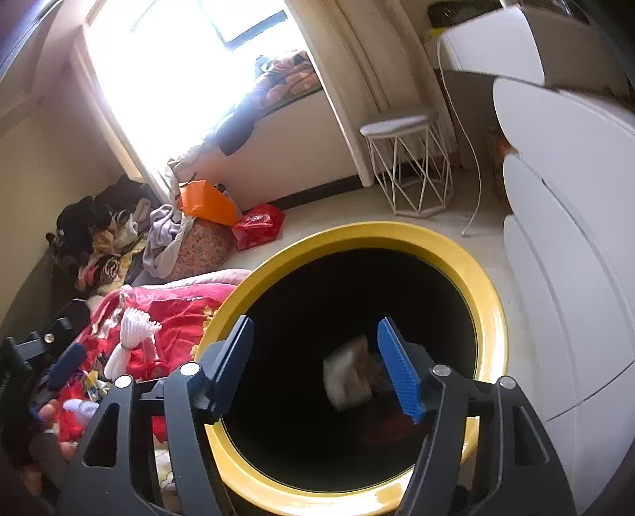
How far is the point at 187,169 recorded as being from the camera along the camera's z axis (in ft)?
5.146

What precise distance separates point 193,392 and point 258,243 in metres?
1.479

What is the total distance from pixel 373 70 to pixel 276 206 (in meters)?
1.101

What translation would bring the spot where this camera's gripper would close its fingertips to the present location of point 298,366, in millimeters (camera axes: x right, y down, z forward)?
(-20, 76, 114)

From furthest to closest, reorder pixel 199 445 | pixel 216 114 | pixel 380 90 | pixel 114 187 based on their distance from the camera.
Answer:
pixel 114 187 > pixel 216 114 > pixel 380 90 > pixel 199 445

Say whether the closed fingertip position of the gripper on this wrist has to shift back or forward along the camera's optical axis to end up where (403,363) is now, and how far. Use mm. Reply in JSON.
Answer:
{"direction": "back", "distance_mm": 48}

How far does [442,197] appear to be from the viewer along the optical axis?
0.980 m

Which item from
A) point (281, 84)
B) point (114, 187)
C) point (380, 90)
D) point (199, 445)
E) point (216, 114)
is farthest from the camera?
point (114, 187)

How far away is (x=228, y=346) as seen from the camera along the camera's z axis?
90 mm

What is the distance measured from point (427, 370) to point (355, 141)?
1078 mm

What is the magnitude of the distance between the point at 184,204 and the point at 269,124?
707 millimetres

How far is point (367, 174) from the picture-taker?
107.7 cm

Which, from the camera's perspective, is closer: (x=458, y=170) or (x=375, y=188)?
(x=458, y=170)

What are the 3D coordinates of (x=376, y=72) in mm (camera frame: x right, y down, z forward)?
(273, -861, 839)

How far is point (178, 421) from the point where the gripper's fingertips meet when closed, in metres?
0.091

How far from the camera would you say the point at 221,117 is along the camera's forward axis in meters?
1.254

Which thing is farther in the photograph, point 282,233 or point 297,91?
point 282,233

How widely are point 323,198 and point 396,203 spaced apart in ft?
1.862

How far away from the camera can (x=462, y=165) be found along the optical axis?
3.485 ft

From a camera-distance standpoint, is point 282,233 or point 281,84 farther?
point 282,233

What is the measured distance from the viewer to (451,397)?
5.7 centimetres

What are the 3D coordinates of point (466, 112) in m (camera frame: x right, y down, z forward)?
(0.721, -0.710, 0.834)

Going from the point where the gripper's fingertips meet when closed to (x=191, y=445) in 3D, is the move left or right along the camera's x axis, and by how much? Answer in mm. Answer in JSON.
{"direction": "left", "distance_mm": 31}

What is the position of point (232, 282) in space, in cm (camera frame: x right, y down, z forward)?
(-13.1, 3.3, 36.5)

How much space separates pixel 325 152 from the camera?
1.303 metres

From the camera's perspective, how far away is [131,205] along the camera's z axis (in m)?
1.448

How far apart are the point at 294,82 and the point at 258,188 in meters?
0.766
